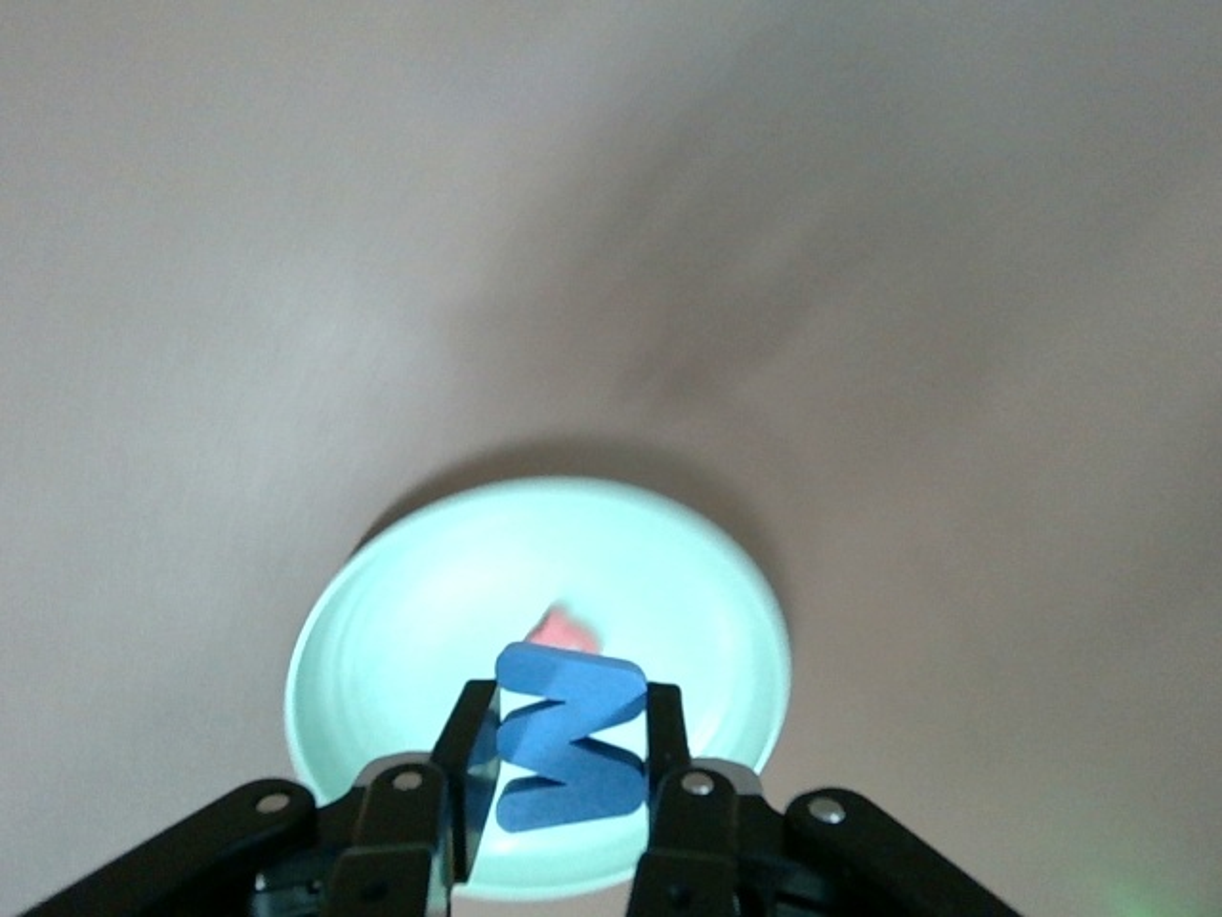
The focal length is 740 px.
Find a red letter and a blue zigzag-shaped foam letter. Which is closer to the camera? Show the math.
Red letter: at (562, 627), depth ≈ 30.1 cm
Blue zigzag-shaped foam letter: at (566, 751), depth ≈ 14.3 cm
Comparison: 14.3 < 30.1
Answer: blue zigzag-shaped foam letter
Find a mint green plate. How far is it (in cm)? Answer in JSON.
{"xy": [382, 633], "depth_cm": 29.4}
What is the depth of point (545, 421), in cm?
27.9
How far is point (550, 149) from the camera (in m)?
0.247
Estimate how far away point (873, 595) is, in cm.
32.7
